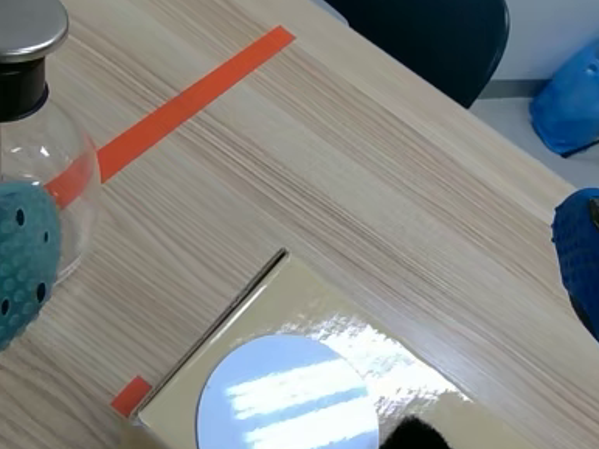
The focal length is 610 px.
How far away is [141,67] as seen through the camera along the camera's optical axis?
471 millimetres

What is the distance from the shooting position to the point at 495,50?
582mm

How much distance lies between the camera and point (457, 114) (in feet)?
1.849

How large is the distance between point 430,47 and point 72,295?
0.414 meters

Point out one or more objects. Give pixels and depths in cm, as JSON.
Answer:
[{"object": "disc", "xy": [287, 414], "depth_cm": 25.0}]

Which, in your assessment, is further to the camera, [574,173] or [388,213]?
[574,173]

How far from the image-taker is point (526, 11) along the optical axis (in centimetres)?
152.1

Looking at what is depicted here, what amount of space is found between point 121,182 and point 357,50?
0.891 ft

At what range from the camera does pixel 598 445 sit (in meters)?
0.411

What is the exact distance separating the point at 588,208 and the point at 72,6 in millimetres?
477

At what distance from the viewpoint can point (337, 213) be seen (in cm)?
45.1

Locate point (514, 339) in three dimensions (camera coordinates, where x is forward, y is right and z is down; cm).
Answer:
(43.9, 15.9, 8.5)

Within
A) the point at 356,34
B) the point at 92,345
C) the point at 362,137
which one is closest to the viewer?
the point at 92,345

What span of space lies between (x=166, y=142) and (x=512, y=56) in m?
1.481

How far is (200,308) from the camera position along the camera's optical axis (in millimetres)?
379

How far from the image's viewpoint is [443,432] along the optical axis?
266 millimetres

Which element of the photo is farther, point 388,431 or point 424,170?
point 424,170

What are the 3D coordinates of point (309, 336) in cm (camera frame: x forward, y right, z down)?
(27.2, 0.5, 4.9)
